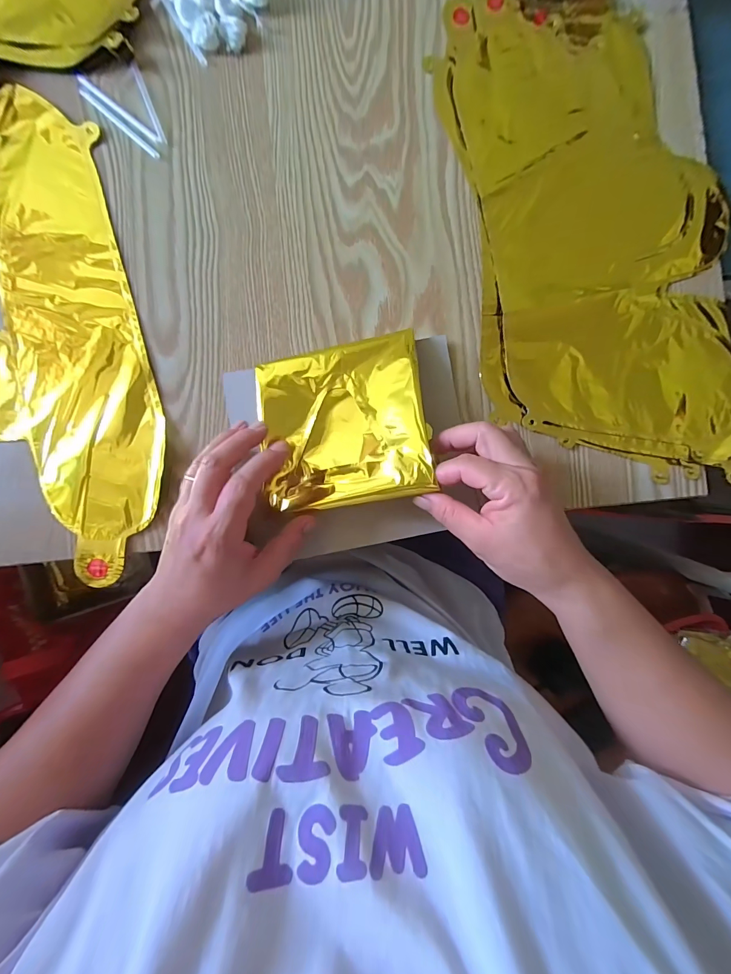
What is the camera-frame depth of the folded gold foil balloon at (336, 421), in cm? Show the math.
Edge pixels: (263, 443), (425, 418)
True size across the line of sight ≈ 12.8 cm
Size in pixels = sqrt((425 - 263)^2 + (443 - 418)^2) = 164 px
Focal length ≈ 370 px
Depth = focal length * true size / size in pixels = 370 * 12.8 / 164 = 28.9 cm
